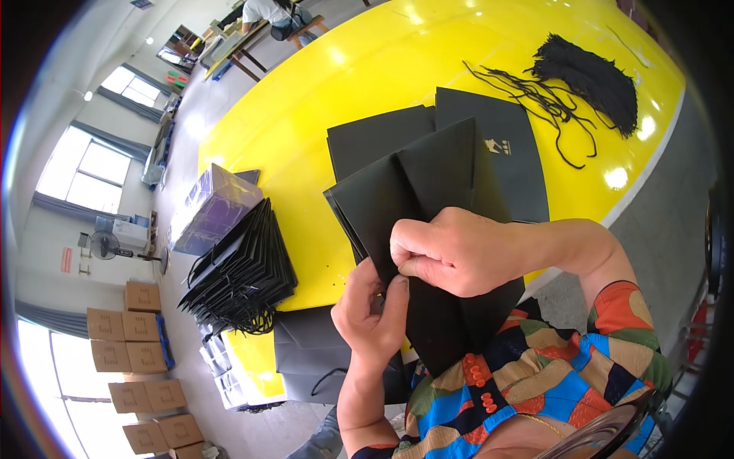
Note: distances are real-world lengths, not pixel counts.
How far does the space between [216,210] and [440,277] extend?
1.724ft

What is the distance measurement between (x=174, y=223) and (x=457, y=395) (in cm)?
74.2

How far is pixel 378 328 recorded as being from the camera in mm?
199

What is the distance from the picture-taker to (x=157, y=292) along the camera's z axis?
241.4 centimetres

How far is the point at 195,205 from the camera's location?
46.5cm

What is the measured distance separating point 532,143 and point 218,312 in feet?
2.56

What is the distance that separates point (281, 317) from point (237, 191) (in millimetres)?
324

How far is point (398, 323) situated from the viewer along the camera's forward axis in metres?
0.20

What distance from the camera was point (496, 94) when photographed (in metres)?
0.41

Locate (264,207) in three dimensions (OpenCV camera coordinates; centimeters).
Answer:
(-23.3, -7.5, 50.0)

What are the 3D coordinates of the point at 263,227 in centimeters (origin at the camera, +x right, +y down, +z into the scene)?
(-21.2, -2.6, 45.0)

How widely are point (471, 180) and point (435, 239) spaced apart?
0.13 metres

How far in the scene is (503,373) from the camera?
212 mm

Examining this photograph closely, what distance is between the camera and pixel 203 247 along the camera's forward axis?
54.8 centimetres

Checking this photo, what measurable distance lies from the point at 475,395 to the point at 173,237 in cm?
72.8

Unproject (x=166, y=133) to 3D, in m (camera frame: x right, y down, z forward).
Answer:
(-5.107, -2.713, 3.890)

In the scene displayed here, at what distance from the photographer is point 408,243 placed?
16.7 cm

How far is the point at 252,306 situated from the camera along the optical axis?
0.46m
